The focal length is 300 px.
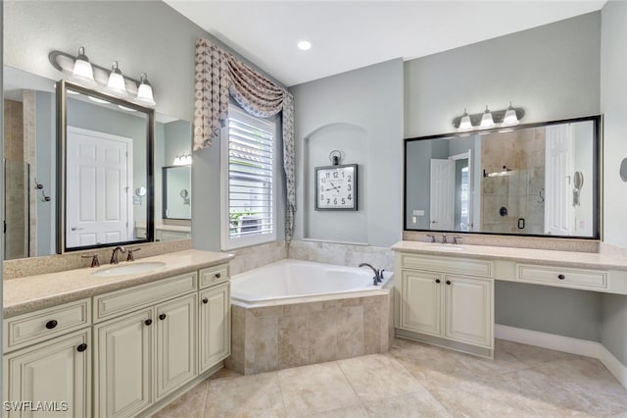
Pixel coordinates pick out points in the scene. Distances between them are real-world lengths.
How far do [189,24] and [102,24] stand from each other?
0.76m

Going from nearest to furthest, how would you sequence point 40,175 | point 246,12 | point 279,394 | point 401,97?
point 40,175 < point 279,394 < point 246,12 < point 401,97

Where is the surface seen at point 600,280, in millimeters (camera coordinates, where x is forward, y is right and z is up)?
(2148, 2028, -503)

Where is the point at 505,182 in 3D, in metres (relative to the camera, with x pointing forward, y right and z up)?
(2.94, 1.85, 0.26)

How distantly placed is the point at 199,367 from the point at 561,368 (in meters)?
2.78

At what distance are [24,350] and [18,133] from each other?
1144 millimetres

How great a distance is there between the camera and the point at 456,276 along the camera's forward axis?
102 inches

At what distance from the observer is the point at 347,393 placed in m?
2.11

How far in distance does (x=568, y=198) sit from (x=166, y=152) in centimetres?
347

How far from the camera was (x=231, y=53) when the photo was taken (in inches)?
121

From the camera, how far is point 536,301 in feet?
9.08

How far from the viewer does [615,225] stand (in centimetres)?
234

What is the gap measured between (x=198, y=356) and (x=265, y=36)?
2.77 metres

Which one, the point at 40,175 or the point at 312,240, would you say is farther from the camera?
the point at 312,240

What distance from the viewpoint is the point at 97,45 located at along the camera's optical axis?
6.72ft

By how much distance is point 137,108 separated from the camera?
7.51ft

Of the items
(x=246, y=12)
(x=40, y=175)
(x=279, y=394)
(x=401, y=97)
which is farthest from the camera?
(x=401, y=97)

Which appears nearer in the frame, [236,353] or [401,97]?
[236,353]

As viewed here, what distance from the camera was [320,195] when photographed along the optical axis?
3863 millimetres

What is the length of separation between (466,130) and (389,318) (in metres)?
2.00

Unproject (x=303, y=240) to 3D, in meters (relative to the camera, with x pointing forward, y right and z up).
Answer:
(3.89, -0.13, -0.41)

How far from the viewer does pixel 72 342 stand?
1483 millimetres

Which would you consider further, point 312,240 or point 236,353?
point 312,240
